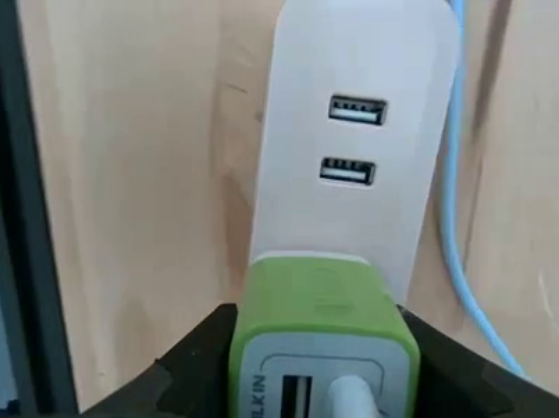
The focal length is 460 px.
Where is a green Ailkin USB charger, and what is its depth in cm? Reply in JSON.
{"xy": [323, 353], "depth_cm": 7.2}
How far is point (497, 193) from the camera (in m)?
0.14
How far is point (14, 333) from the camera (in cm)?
14.7
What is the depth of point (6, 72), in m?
0.12
